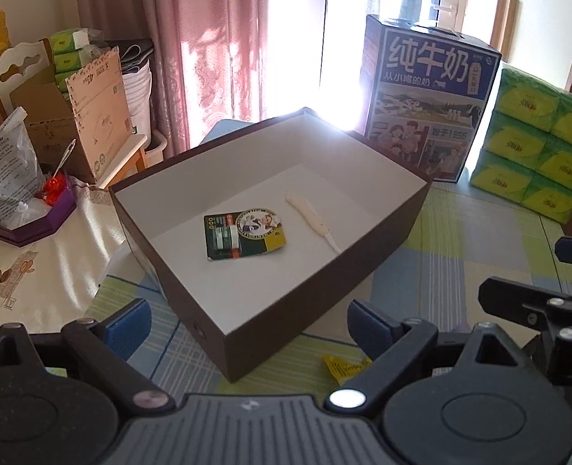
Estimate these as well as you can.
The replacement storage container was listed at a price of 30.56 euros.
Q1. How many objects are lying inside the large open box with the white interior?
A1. Two objects

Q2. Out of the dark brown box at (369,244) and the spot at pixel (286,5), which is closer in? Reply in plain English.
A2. the dark brown box at (369,244)

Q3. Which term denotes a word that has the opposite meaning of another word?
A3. An antonym

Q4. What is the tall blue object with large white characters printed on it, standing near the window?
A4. It is a carton with printed packaging.

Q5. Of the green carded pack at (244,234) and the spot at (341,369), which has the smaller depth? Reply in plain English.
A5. The spot at (341,369) is in front.

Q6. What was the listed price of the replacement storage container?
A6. 30.56 euros

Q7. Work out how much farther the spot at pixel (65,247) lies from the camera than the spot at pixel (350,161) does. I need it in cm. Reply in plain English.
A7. About 25.2 centimeters further away.

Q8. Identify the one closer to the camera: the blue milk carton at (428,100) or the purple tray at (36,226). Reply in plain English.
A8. The nearer one is the blue milk carton.

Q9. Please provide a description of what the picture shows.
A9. The picture shows black robotic grippers in front of a table that holds an open box with a white interior, with cartons, green packages and a pink curtain in the background.

